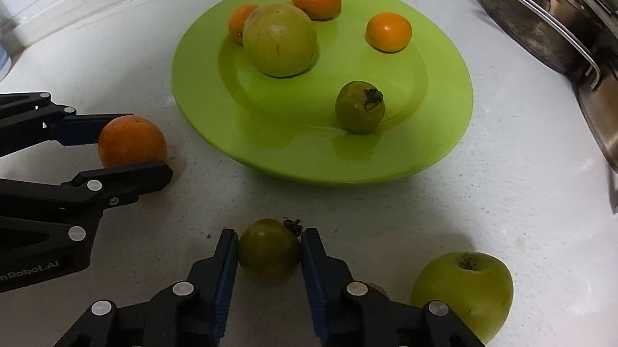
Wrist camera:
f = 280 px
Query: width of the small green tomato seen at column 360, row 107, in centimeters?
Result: I'd say 2.8 cm.
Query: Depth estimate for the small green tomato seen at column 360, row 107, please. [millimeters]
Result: Approximately 138 mm.
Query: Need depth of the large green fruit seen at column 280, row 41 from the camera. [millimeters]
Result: Around 153 mm.
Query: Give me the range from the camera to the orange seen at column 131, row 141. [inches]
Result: Around 5.2 in.
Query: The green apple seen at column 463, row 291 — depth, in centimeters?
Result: It's 7.7 cm away.
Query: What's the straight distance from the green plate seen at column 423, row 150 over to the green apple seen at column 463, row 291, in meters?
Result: I'd say 0.081 m.
